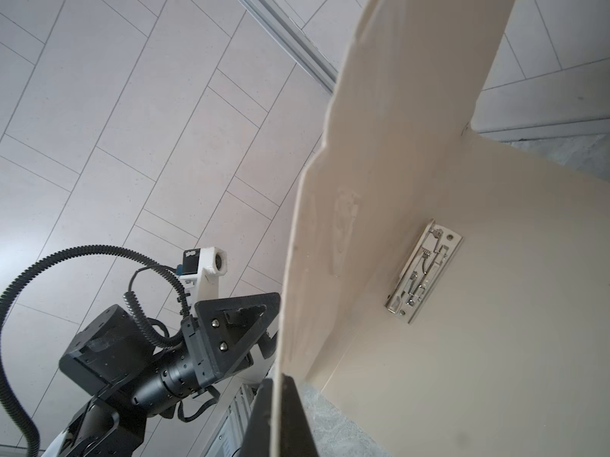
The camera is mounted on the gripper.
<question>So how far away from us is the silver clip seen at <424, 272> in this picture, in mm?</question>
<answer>260 mm</answer>
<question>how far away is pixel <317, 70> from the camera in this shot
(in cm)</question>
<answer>61.0 cm</answer>
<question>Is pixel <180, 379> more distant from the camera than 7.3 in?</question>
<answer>Yes</answer>
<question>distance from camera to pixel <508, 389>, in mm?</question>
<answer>216 mm</answer>
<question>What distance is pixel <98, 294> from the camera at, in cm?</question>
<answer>52.0 cm</answer>
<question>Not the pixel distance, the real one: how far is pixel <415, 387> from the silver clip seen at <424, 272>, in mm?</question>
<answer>96 mm</answer>
